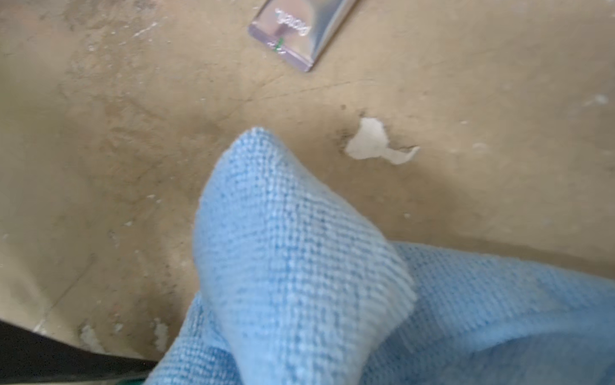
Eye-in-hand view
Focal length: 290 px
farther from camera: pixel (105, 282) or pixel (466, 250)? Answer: pixel (105, 282)
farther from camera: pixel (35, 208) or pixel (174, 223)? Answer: pixel (35, 208)
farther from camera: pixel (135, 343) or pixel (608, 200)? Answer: pixel (135, 343)
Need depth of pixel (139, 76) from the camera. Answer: 20.4 centimetres
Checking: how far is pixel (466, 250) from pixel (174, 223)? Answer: 14.3 centimetres
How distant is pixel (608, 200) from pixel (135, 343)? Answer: 21.1 centimetres
